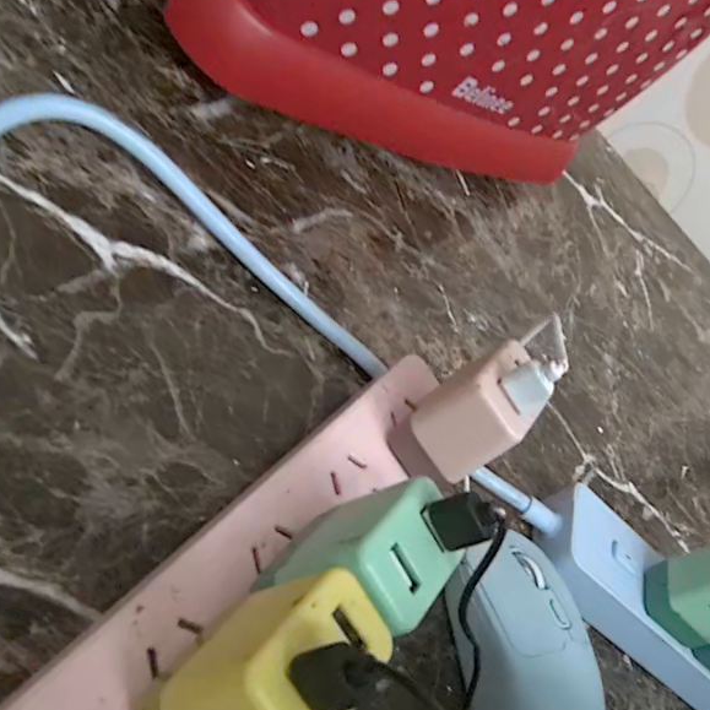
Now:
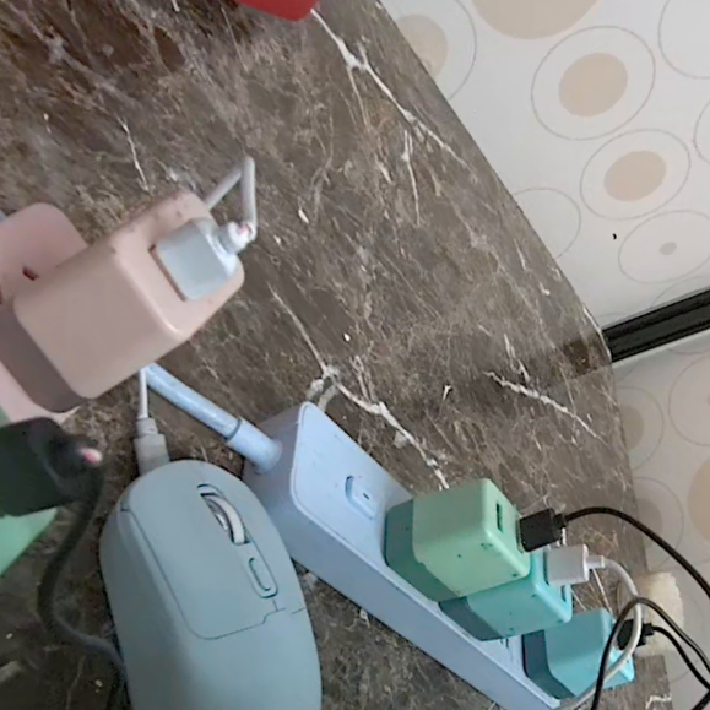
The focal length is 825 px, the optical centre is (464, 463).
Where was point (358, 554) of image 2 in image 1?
[625, 605]
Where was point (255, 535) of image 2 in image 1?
[552, 583]
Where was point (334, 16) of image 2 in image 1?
[577, 170]
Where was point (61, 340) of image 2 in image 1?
[439, 446]
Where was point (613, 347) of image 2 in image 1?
out of view
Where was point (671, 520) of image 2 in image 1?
out of view
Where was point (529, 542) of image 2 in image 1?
out of view
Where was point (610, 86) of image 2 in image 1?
out of view
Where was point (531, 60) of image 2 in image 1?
out of view
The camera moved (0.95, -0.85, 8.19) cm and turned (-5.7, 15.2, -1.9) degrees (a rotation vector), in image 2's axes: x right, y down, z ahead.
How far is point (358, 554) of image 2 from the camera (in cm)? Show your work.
In image 1: (625, 605)
Lens distortion: small, but non-square pixels can throw off triangulation
Depth by eye ≈ 30.9 cm
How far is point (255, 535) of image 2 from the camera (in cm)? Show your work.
In image 1: (552, 583)
Lens distortion: small, but non-square pixels can throw off triangulation
Depth by eye ≈ 25.4 cm
